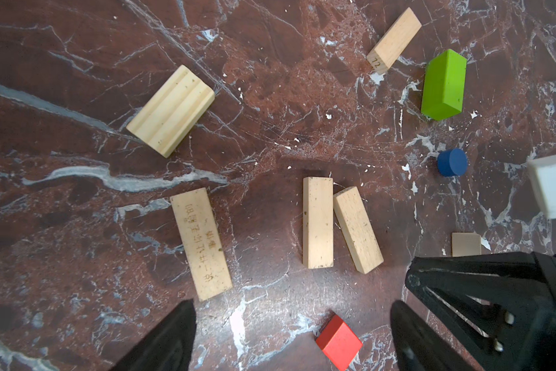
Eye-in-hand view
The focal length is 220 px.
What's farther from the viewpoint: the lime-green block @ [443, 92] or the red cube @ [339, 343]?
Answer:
the lime-green block
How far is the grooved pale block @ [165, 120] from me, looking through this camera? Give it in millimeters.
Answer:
163 millimetres
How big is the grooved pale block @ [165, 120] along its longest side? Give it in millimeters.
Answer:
60 millimetres
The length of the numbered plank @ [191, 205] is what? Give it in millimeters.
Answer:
76 millimetres
